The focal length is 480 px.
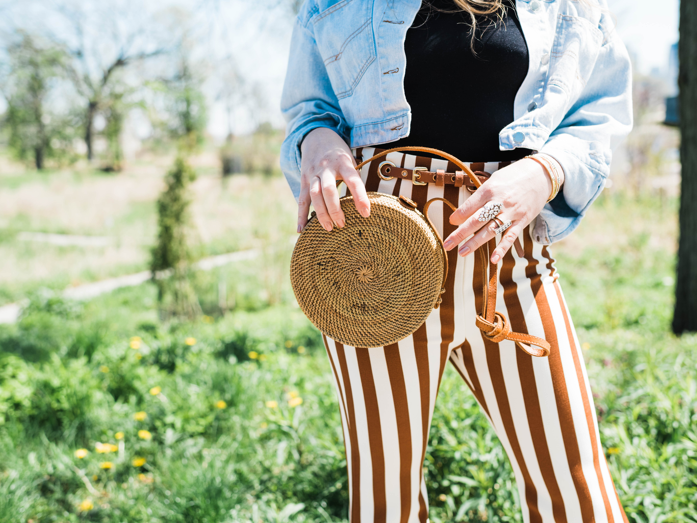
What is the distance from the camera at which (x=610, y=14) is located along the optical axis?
1023mm

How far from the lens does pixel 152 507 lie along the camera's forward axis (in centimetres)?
184

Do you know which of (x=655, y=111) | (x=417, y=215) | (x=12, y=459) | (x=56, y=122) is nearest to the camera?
(x=417, y=215)

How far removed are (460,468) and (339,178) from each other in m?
1.47

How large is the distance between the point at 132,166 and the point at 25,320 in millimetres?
24188

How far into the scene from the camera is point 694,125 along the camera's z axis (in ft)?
11.2

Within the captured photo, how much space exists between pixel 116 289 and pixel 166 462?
5673 mm

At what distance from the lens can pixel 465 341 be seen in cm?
98

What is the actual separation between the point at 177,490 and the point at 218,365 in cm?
115

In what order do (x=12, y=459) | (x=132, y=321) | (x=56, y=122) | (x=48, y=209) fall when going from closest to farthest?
(x=12, y=459), (x=132, y=321), (x=48, y=209), (x=56, y=122)

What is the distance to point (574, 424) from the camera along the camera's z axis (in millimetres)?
925

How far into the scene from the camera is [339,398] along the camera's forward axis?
1.07 meters

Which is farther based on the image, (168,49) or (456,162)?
(168,49)

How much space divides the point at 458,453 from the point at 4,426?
2380 millimetres

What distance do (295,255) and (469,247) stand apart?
0.34 meters

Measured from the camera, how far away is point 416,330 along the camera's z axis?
93 cm

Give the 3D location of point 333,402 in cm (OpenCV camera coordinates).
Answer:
(-8, 75, 254)

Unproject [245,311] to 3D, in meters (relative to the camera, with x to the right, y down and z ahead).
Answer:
(-1.36, 0.67, 6.38)

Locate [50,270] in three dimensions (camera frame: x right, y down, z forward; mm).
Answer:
(-5489, 159, 8888)

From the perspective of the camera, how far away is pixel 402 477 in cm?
98

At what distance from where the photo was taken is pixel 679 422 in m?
1.96

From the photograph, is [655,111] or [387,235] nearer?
[387,235]

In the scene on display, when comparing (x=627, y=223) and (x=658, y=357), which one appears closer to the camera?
(x=658, y=357)
